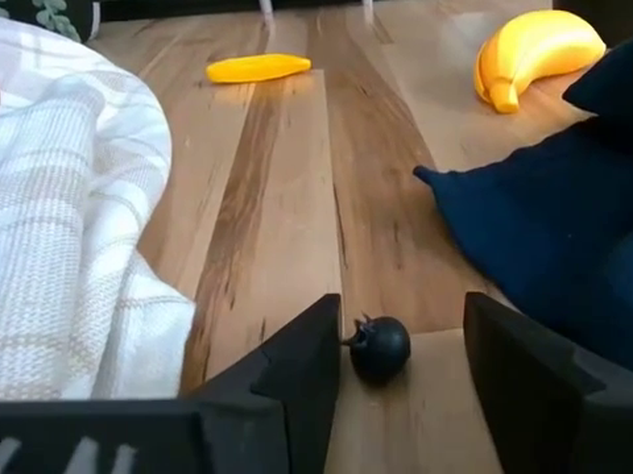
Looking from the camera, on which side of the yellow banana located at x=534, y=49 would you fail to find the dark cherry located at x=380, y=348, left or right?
right
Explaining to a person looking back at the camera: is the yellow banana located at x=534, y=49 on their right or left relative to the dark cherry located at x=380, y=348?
left
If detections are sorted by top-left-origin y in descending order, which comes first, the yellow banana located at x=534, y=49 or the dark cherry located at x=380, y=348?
the dark cherry
